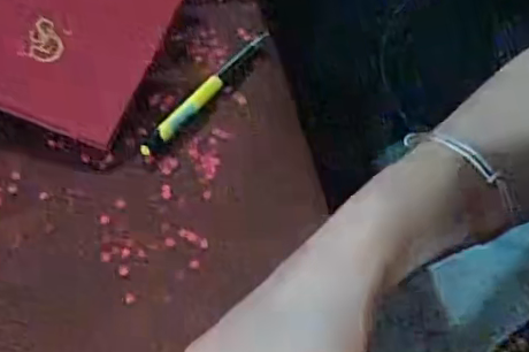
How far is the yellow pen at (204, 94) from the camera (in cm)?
44.3
